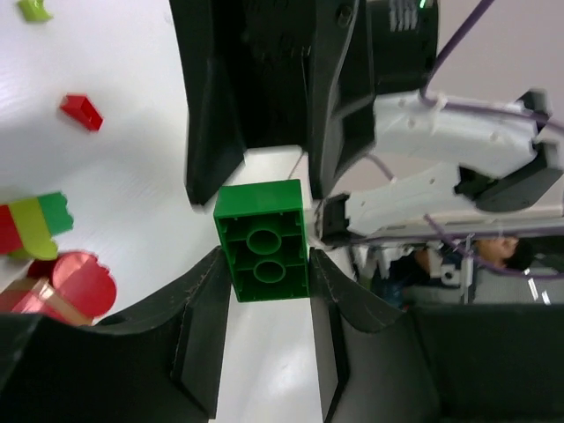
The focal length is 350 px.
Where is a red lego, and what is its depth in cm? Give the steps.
Location: (77, 106)
Edge pixels: (76, 120), (90, 101)
Apparent size = sqrt((90 - 76)^2 + (120 - 101)^2) = 24 px
Actual size: about 2.1 cm
Depth = focal length * actual size / apparent size = 350 * 2.1 / 24 = 30.6 cm
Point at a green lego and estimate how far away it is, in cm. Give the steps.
Location: (259, 216)
Edge pixels: (222, 245), (304, 237)
Apparent size = sqrt((304 - 222)^2 + (245 - 237)^2) = 82 px
Actual size: about 3.3 cm
Depth = focal length * actual size / apparent size = 350 * 3.3 / 82 = 14.1 cm
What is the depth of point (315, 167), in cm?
12.9
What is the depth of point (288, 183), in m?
0.133
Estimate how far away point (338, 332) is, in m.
0.071
